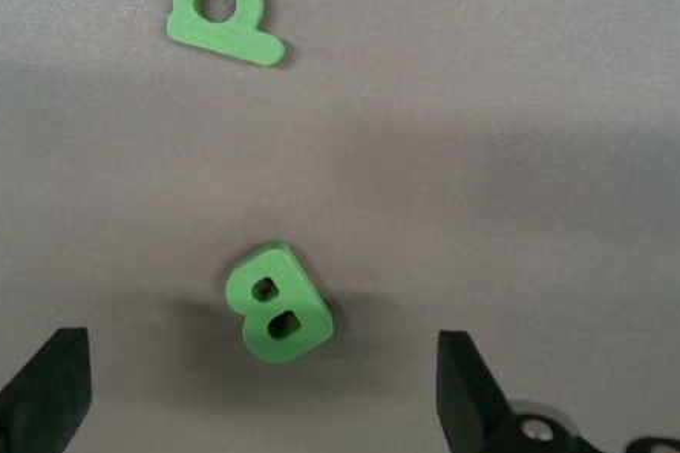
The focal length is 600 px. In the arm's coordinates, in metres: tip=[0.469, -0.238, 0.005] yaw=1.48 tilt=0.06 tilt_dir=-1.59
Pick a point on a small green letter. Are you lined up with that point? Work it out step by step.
Small green letter: at (287, 316)
Spot straight below the gripper: (266, 353)
Offset right in the image ≈ 0.006 m
Offset up in the image ≈ 0.010 m
Image right, in the arm's axes = (cos(yaw), sin(yaw)) = (cos(1.48), sin(1.48)) = (0.091, 0.996)
Image up, in the arm's axes = (-sin(yaw), cos(yaw)) = (-0.996, 0.091)
Move = offset right × image right + offset up × image up = 0.006 × (0.091, 0.996) + 0.010 × (-0.996, 0.091) = (-0.009, 0.007) m
Target = tip + move = (0.469, -0.238) + (-0.009, 0.007) = (0.460, -0.231) m
Length of the move = √((-0.009)² + 0.007²) = 0.011 m
Lined up (within 0.02 m)? 0.011 < 0.02, so yes
